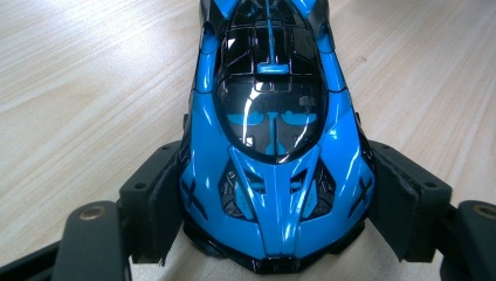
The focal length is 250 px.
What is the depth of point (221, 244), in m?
0.08
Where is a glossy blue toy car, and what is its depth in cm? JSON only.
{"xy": [277, 179], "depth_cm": 7.5}
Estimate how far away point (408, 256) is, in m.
0.07
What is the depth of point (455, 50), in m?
0.15
